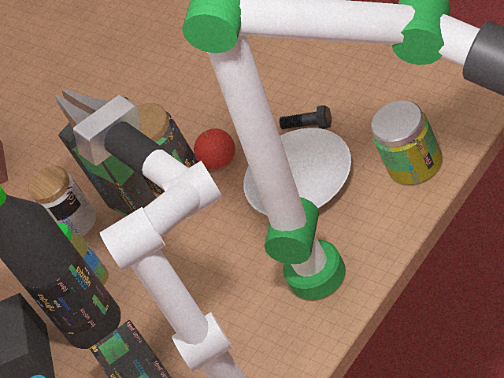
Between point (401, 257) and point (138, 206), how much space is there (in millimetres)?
414

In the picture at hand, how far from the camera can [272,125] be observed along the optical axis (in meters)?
1.773

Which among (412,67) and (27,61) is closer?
(412,67)

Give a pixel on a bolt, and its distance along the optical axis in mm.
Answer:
(308,119), 2191 mm

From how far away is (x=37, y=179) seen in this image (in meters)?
2.195

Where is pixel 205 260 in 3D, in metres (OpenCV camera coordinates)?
(-0.068, 0.103, 2.121)

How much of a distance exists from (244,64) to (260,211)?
1.500 ft

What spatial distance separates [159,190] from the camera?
2.224m

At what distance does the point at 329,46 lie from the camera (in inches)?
90.81

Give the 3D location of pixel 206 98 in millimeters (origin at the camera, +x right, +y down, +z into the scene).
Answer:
(-72, -143, 2333)

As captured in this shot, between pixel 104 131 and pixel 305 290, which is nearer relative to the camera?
pixel 104 131

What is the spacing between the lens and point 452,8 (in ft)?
10.681

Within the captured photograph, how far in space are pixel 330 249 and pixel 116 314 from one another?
0.329 meters

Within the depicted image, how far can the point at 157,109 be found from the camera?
2173 mm

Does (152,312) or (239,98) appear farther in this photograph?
(152,312)

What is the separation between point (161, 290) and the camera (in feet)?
5.604

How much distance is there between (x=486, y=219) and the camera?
2859mm

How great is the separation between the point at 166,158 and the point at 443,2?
38.5cm
